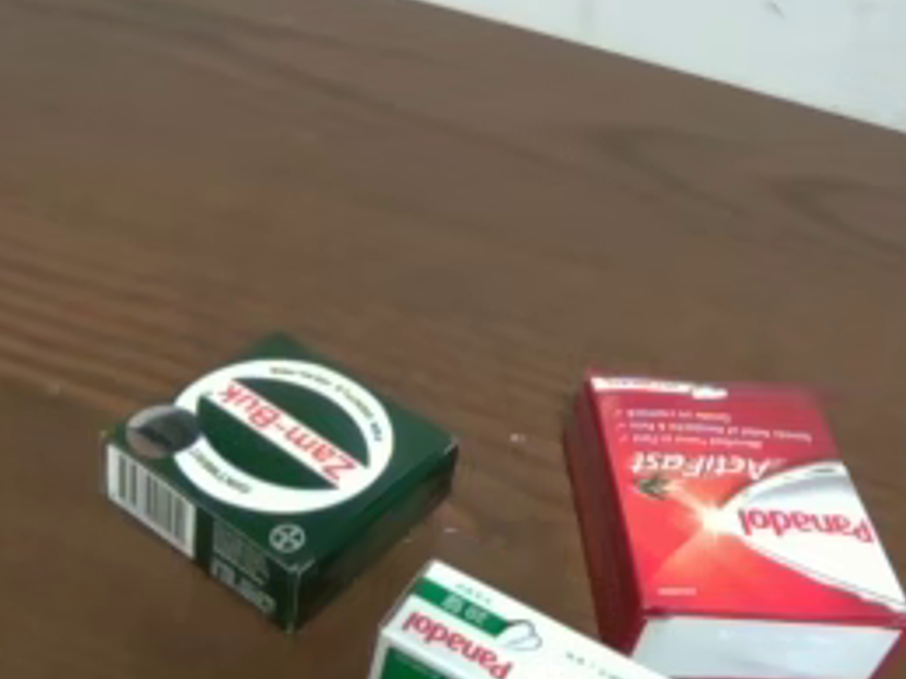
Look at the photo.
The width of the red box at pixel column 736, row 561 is 77 mm.
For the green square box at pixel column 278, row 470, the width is 66 mm.
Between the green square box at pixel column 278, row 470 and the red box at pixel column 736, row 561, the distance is 115 mm.
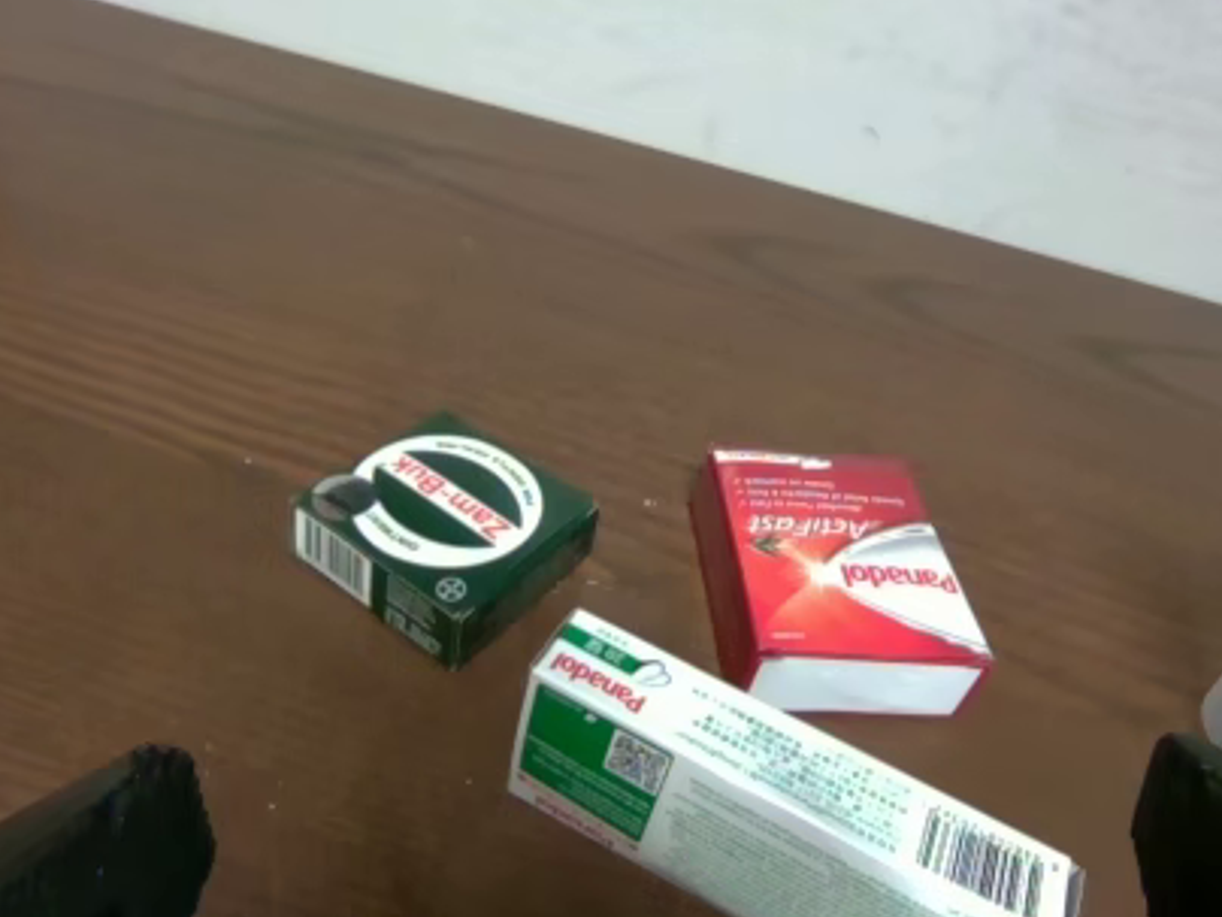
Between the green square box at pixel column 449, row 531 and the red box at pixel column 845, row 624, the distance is 115 mm.
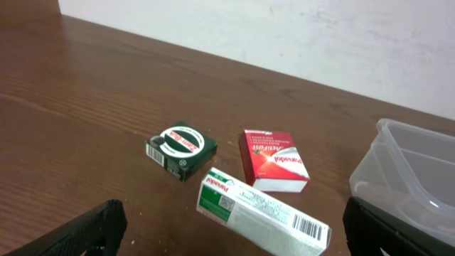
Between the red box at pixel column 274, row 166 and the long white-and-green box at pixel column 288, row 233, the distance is 95 mm.
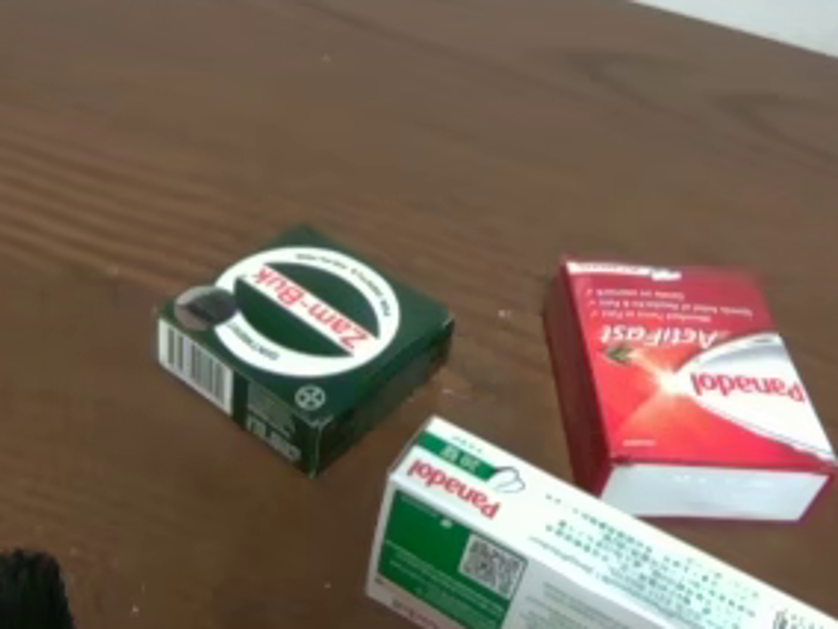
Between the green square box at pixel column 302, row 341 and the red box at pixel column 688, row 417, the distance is 115 mm.
